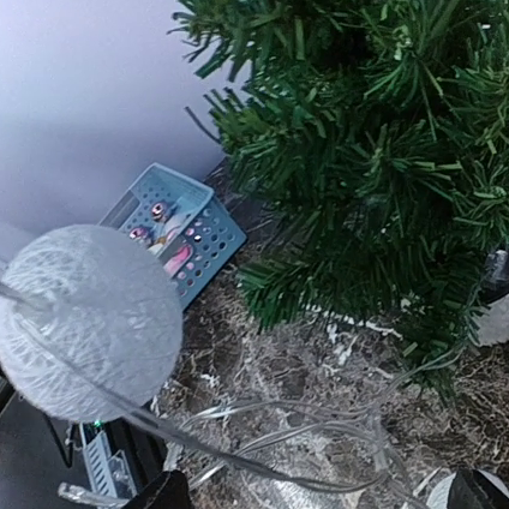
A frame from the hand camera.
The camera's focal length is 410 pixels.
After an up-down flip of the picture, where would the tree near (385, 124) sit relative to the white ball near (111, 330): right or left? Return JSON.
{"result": "right"}
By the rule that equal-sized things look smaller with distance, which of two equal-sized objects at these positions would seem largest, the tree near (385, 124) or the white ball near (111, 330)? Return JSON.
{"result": "the white ball"}
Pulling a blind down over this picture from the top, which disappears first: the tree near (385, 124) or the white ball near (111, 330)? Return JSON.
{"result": "the tree"}
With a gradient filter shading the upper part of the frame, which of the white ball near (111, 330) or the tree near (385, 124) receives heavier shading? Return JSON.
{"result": "the tree"}
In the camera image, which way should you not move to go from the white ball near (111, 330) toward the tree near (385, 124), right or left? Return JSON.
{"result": "left"}
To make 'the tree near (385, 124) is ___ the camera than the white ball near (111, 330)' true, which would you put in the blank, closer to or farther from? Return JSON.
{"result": "farther from"}
